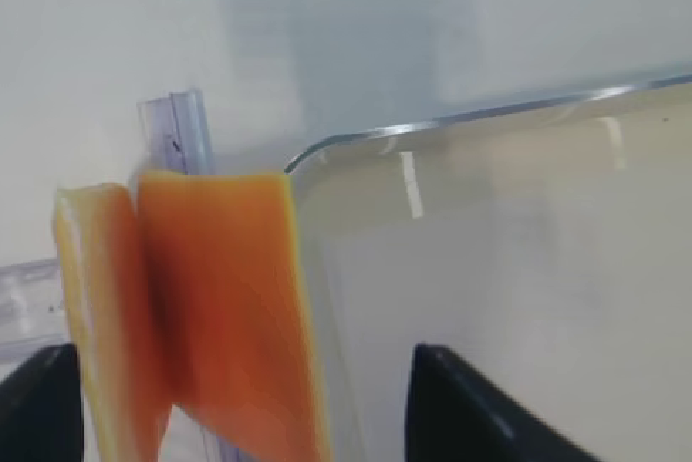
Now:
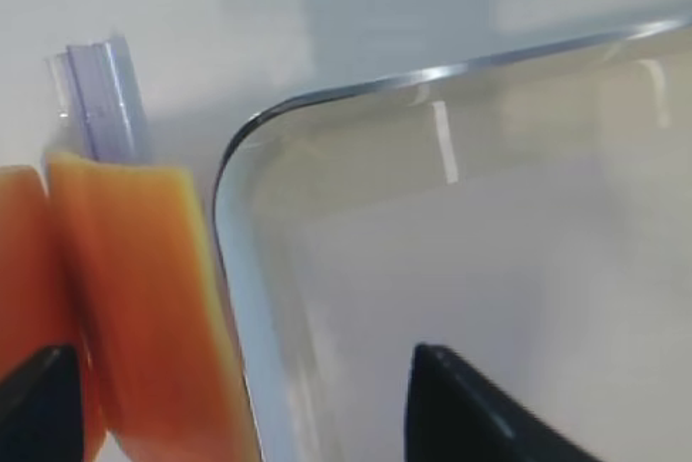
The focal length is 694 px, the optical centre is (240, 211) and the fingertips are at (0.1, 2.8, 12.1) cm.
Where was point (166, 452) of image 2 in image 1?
[244, 410]
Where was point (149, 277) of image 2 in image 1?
[245, 260]
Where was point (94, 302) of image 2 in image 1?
[181, 291]
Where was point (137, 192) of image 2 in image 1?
[240, 194]
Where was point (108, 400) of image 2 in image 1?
[180, 377]
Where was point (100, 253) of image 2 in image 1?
[197, 248]
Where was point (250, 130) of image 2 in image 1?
[301, 159]
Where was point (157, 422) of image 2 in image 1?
[239, 389]
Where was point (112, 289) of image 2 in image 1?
[205, 275]
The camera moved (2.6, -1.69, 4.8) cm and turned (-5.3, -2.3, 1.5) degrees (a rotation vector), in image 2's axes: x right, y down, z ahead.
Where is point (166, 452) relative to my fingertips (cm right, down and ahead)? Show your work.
Same point in image 1: (244, 410)
Lens distortion: small
Corrected for the turn = (244, 410) rotated by (5.3, 2.3, -1.5) degrees = (276, 342)
Disparity in x = 276 - 166 = 110 px
Pixels from centre = 276 - 240 = 36 px
Depth = (focal length * move right - pixels from centre * move ahead) / disparity = (694 * 2.6 - 36 * 4.8) / 110 = (1804.4 - 172.8) / 110 = 1631.6 / 110 = 14.8 cm
Right of the camera = (x - centre x) * depth / focal length = (166 - 240) * 14.8 / 694 = -1.6 cm
Down from the camera = (y - centre y) * depth / focal length = (452 - 211) * 14.8 / 694 = 5.1 cm
From the fingertips = (right, down, depth) - fingertips = (-1.6, 5.1, 14.8) - (0.1, 2.8, 12.1) = (-1.7, 2.3, 2.7) cm
Would the fingertips close on that exact spot? no
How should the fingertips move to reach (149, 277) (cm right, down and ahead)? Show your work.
Same point in image 1: (245, 260)
Lens distortion: small
Corrected for the turn = (245, 260) rotated by (5.3, 2.3, -1.5) degrees = (273, 195)
Disparity in x = 273 - 149 = 124 px
Pixels from centre = 273 - 240 = 33 px
Depth = (focal length * move right - pixels from centre * move ahead) / disparity = (694 * 2.6 - 33 * 4.8) / 124 = (1804.4 - 158.4) / 124 = 1646 / 124 = 13.3 cm
Right of the camera = (x - centre x) * depth / focal length = (149 - 240) * 13.3 / 694 = -1.7 cm
Down from the camera = (y - centre y) * depth / focal length = (277 - 211) * 13.3 / 694 = 1.3 cm
From the fingertips = (right, down, depth) - fingertips = (-1.7, 1.3, 13.3) - (0.1, 2.8, 12.1) = (-1.8, -1.5, 1.2) cm
Would the fingertips close on that exact spot? no
